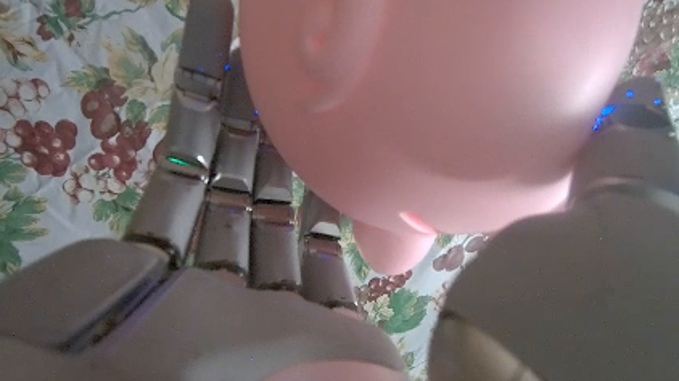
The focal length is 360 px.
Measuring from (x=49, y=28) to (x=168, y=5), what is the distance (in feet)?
0.371

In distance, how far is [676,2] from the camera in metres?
0.515

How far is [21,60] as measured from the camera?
0.356 meters

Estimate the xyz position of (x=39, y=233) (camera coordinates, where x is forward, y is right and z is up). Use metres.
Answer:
(0.400, -0.337, -0.046)

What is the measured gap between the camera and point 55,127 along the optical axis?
1.239 feet

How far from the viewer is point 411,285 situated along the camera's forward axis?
54.0cm

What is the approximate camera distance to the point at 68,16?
0.358 metres

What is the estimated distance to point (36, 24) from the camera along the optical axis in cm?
35.3

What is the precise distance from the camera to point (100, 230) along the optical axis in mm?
417

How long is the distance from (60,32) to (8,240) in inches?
8.53

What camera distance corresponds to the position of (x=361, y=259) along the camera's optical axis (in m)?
0.511

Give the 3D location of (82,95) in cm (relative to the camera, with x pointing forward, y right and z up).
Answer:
(37.7, -26.8, 9.1)

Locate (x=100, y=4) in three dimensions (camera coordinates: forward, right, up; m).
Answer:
(0.363, -0.238, 0.171)

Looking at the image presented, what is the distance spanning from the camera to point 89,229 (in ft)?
1.354
